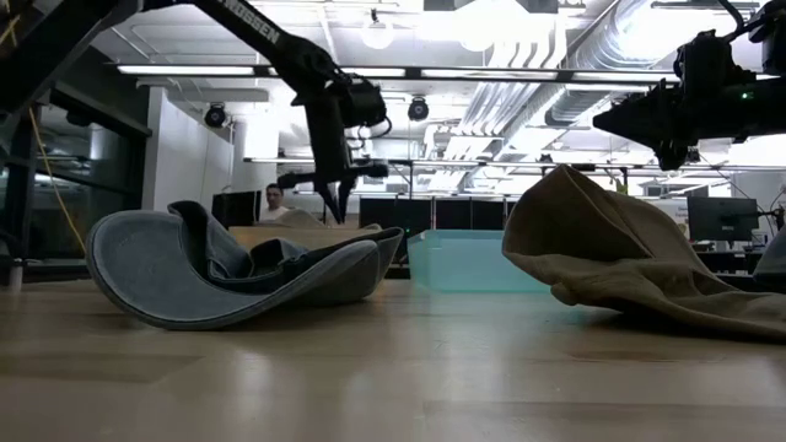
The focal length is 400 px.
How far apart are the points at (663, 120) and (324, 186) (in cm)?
46.3
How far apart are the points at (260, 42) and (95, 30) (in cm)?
19.2
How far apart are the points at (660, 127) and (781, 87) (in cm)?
10.3
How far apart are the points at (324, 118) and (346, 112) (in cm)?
5.1
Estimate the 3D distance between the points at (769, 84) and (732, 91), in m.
0.029
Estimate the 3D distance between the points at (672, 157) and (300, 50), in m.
0.513
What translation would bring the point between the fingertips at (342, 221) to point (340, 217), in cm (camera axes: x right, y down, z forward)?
-0.1, -0.6, -1.2
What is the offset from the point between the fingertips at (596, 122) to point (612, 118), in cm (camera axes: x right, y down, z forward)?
1.0, 0.0, -1.7
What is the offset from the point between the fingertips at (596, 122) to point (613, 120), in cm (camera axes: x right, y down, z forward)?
1.1, 0.3, -1.8
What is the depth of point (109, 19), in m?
0.471
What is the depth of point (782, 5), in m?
0.396
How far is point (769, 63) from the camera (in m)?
0.416
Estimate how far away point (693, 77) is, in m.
0.363
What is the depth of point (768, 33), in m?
0.409
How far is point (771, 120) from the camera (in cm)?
39.5
